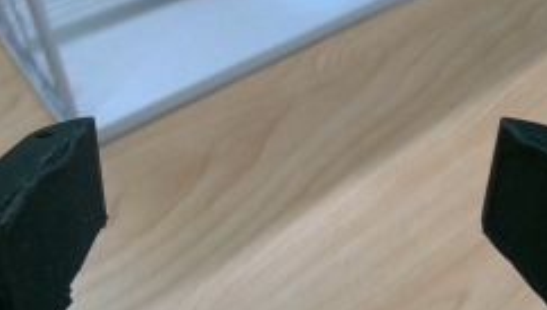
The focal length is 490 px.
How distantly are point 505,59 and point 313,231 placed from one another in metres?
0.197

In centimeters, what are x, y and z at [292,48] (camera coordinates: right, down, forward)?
(1.2, -6.8, 31.6)

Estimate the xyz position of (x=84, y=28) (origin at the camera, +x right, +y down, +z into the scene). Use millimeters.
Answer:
(-118, -79, 302)

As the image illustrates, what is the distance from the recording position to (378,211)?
24.6cm

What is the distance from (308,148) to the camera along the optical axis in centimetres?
26.8

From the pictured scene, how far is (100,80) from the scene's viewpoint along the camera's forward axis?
0.272m

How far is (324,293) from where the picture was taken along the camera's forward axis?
21.5 cm

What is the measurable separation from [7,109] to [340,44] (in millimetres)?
209

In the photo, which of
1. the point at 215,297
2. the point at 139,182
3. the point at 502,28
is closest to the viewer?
the point at 215,297

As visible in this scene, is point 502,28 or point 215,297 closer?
point 215,297

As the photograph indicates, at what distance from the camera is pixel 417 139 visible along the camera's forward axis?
0.280 m

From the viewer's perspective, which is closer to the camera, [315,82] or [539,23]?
[315,82]

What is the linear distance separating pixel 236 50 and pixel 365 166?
0.347 feet

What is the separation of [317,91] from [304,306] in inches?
5.36

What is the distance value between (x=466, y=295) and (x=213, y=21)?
216 millimetres

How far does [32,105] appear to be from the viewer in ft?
0.901

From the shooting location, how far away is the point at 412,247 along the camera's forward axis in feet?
0.765

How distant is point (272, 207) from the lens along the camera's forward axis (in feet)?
0.793

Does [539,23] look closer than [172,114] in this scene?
No

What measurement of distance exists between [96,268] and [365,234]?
125 millimetres

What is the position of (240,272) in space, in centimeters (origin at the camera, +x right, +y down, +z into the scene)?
(-1.5, 5.2, 21.8)

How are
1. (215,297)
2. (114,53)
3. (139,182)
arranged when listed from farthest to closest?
(114,53)
(139,182)
(215,297)

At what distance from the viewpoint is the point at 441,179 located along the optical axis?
0.262 metres
